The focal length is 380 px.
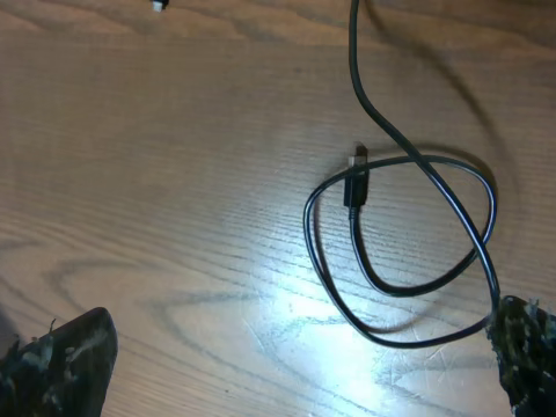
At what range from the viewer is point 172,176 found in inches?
11.50

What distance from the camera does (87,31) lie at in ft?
0.95

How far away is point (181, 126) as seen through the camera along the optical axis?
0.923 ft

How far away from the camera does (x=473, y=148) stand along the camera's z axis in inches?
8.78

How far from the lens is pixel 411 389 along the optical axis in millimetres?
266

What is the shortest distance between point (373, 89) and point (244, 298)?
0.585 ft

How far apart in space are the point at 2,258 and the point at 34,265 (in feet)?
0.12

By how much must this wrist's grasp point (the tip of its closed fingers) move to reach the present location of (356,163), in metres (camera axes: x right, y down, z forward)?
(0.048, -0.064, 0.151)

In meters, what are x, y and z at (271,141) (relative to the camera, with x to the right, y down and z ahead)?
(-0.004, -0.046, 0.262)

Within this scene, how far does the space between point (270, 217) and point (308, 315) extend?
0.08 metres

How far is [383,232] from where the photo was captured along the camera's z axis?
9.84 inches

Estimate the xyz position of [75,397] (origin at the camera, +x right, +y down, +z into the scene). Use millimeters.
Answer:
(-45, 42, 85)

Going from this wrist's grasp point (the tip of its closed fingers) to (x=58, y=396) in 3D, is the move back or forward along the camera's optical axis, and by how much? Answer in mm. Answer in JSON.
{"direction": "back", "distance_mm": 17}

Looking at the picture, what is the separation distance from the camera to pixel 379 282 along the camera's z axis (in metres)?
0.26

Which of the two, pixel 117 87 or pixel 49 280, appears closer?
pixel 117 87

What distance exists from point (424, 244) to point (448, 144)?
66mm

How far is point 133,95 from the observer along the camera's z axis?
0.29 meters

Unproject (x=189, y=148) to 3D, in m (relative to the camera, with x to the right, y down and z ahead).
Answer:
(-0.066, -0.044, 0.283)

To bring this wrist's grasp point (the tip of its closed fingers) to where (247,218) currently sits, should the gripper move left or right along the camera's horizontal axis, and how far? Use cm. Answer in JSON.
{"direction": "left", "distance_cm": 2.6}

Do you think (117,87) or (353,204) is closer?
(353,204)

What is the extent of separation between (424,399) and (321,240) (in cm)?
13.6

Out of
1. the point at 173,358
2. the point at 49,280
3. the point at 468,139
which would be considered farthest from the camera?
the point at 49,280

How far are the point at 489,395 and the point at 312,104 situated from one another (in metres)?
0.23

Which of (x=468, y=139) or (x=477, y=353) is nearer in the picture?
(x=468, y=139)

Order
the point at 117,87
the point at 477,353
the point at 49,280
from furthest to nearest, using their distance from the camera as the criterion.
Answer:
the point at 49,280, the point at 117,87, the point at 477,353

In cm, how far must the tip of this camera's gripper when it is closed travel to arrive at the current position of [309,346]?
20.4

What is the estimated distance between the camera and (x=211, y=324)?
1.012ft
